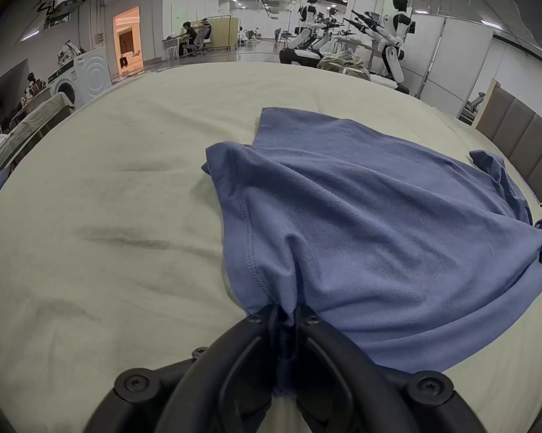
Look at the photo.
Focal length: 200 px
Judging from the image, how far is the surface at [447, 191] from the surface at [157, 246]? Round it. about 31 cm
Which object has the greater depth, the surface at [316, 228] or the surface at [425, 80]? the surface at [425, 80]
Is the separation between the surface at [369, 113] and the camera under 60 cm? Write 1 for yes and 0 for no. 1
